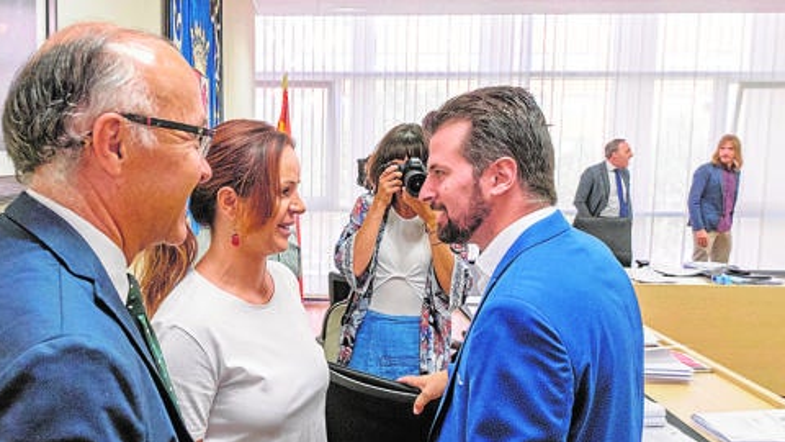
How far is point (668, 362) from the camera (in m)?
2.672
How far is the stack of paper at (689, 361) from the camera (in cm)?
288.3
